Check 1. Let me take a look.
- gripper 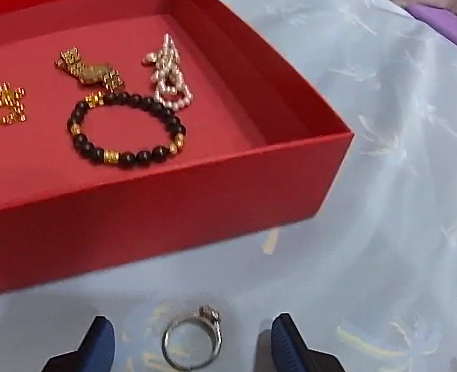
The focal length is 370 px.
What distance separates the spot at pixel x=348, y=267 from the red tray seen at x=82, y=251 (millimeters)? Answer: approx. 108 mm
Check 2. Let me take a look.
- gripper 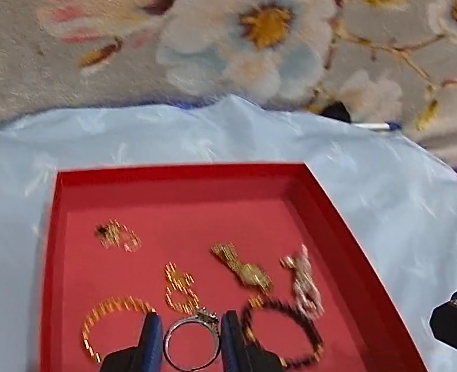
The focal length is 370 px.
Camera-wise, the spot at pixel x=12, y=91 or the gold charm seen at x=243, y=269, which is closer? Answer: the gold charm seen at x=243, y=269
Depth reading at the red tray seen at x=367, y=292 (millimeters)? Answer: approx. 268 mm
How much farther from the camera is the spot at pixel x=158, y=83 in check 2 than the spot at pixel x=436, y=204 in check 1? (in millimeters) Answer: 257 mm
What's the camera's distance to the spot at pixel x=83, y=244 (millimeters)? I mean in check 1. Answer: approx. 116 mm
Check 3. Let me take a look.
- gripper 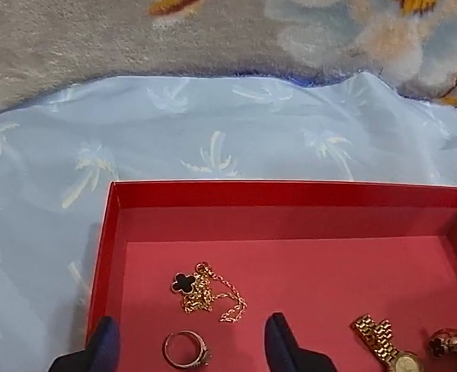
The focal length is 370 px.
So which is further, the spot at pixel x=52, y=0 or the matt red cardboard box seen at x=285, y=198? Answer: the spot at pixel x=52, y=0
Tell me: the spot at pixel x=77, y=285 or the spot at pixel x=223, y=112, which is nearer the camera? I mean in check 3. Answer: the spot at pixel x=77, y=285
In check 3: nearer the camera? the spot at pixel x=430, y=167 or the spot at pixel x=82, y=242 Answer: the spot at pixel x=82, y=242
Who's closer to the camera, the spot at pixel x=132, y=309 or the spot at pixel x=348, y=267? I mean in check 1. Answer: the spot at pixel x=132, y=309
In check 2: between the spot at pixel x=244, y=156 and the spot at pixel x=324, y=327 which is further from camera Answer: the spot at pixel x=244, y=156
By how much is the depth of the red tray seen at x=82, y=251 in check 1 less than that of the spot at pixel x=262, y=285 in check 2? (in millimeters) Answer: 171 mm
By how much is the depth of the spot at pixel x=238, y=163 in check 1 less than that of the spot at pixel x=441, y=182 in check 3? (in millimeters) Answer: 141 mm
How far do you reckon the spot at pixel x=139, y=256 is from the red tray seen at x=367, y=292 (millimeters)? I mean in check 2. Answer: approx. 192 mm
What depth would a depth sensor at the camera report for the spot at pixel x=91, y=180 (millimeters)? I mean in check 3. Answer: approx. 234 mm
